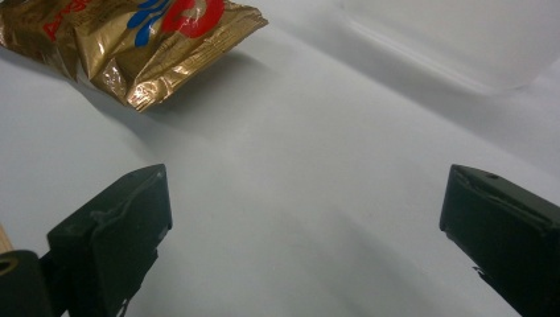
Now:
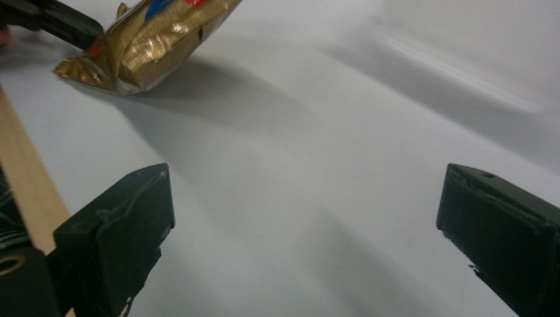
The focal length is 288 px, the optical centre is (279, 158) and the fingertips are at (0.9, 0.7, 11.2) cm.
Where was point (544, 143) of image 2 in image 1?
[500, 124]
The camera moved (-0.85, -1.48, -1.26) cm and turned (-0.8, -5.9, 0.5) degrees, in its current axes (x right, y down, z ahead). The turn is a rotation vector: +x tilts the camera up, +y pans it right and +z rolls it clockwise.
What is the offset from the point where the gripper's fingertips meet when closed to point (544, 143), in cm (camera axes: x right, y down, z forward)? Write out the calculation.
Same point in image 1: (500, 124)
Lens distortion: small
Corrected for the turn = (500, 124) rotated by (0.8, 5.9, -0.5) degrees = (551, 114)
Parallax in y = 114 - 143 = -29 px
Pixels from centre = 114 - 158 = -44 px
Depth = (focal length * move down - pixels from centre * move ahead) / parallax = (288 * (-1.48) - (-44) * (-1.26)) / (-29) = (-426.24 - 55.44) / (-29) = -481.68 / (-29) = 16.6 cm
Right of the camera = (x - centre x) * depth / focal length = (544 - 279) * 16.6 / 288 = 15.3 cm
Down from the camera = (y - centre y) * depth / focal length = (143 - 158) * 16.6 / 288 = -0.9 cm
From the fingertips = (right, down, depth) - fingertips = (15.3, -0.9, 16.6) - (0.9, 0.7, 11.2) = (14.4, -1.6, 5.4) cm
Is that point where the fingertips would close? no
